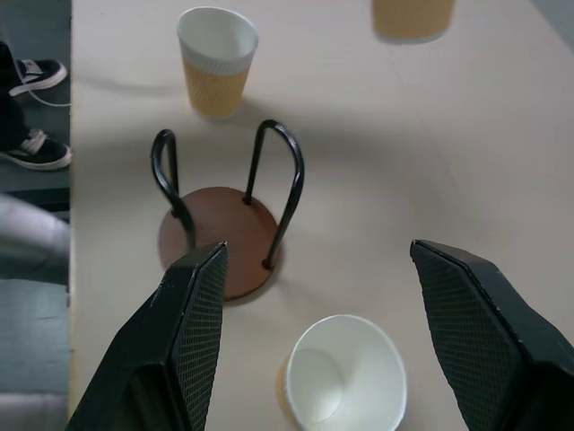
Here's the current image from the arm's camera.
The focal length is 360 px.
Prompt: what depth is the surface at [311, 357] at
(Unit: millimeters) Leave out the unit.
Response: 287

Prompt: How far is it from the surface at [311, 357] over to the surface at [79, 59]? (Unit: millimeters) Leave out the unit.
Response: 379

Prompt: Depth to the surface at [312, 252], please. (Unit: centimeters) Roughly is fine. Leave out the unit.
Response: 33

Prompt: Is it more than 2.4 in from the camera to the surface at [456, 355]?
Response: Yes

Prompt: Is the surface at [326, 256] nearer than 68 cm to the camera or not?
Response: Yes

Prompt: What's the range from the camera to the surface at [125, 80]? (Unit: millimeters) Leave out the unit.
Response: 372

